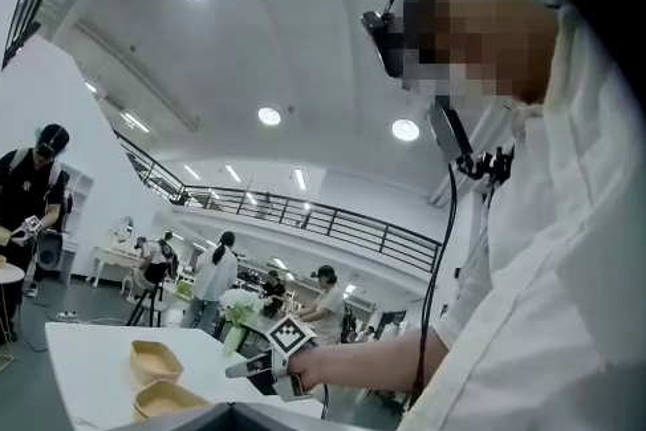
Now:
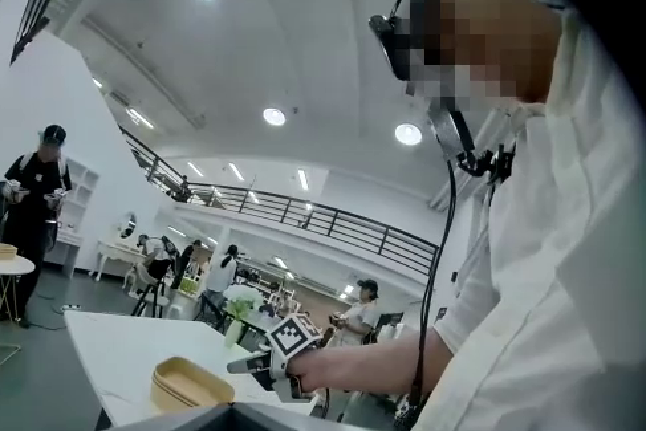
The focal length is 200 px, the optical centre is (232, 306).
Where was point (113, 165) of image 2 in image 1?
[108, 169]
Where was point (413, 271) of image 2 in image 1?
[414, 268]
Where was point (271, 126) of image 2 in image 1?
[266, 126]
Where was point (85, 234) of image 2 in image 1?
[81, 239]
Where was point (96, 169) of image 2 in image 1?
[90, 173]
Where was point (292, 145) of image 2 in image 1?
[288, 144]
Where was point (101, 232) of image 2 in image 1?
[97, 237]
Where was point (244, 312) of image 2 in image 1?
[243, 317]
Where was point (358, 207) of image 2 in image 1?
[357, 205]
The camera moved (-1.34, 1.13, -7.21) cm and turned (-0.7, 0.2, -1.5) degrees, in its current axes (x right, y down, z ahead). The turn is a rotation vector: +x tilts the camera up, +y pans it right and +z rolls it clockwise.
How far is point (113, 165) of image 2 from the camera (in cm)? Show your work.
Same point in image 1: (108, 169)
Lens distortion: too large to triangulate
Estimated depth ≈ 285.9 cm
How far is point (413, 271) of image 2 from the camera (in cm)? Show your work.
Same point in image 1: (414, 268)
Lens distortion: too large to triangulate
Estimated depth ≈ 309.4 cm
